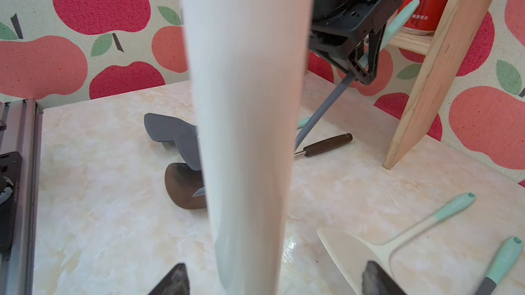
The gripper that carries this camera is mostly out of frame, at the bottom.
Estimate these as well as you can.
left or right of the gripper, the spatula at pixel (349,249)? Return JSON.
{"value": "right"}
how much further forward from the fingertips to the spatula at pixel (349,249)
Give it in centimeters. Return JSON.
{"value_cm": 17}
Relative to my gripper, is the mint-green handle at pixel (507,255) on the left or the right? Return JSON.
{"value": "right"}
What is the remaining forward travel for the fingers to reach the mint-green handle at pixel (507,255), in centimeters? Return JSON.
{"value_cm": 16}
